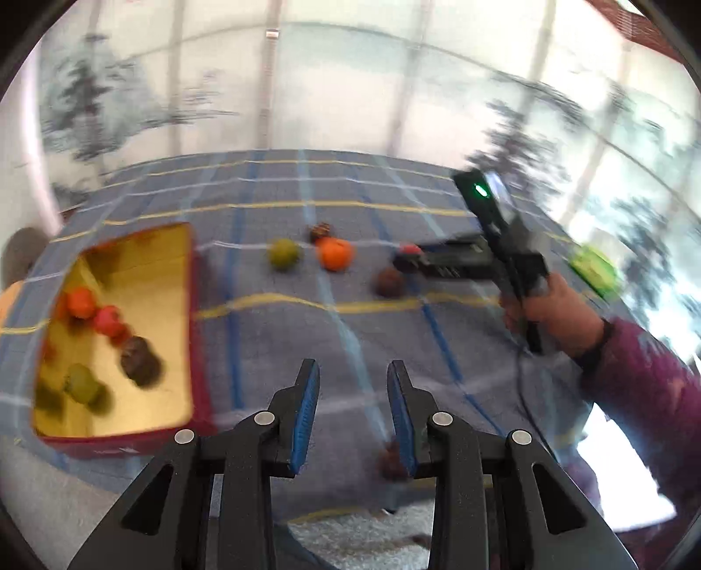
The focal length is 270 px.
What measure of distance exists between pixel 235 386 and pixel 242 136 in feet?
3.281

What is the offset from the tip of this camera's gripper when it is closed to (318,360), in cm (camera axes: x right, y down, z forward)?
(-2.8, 1.9, 9.5)

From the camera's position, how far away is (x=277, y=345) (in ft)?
0.765

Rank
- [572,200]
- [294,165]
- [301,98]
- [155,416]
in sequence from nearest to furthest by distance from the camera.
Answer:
[155,416] < [294,165] < [301,98] < [572,200]

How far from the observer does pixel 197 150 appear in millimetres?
901

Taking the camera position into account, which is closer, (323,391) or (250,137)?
(323,391)

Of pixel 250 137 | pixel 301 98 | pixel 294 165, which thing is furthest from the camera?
pixel 250 137

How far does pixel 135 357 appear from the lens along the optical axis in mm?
170

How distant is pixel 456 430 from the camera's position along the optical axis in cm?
6.6

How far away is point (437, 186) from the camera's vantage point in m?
0.577

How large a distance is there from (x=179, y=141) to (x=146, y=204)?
822 millimetres

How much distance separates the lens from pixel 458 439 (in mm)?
63

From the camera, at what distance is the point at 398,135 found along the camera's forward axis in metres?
0.904

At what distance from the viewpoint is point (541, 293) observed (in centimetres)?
21.8

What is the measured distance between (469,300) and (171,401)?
1.114 ft

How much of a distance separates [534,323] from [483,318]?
0.235ft

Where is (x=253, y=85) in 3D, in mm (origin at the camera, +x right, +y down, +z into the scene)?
(-347, -750, 692)

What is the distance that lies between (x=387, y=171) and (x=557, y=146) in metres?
0.927

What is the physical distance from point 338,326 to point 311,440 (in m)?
0.099

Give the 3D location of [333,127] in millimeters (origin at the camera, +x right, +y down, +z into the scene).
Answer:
(-68, -625, 855)

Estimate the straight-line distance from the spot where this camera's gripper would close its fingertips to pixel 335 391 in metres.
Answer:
0.093

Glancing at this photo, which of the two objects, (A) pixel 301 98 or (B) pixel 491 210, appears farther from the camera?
(A) pixel 301 98

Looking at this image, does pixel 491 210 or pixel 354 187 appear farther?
pixel 354 187

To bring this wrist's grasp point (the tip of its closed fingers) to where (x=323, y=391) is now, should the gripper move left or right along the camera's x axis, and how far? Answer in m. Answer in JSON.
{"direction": "left", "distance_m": 0.023}

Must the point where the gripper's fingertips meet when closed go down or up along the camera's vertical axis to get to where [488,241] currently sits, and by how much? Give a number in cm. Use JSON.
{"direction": "up", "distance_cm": 8.4}

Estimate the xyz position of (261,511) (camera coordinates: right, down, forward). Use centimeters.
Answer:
(-1.9, 4.5, 4.0)

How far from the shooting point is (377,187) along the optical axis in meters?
0.503
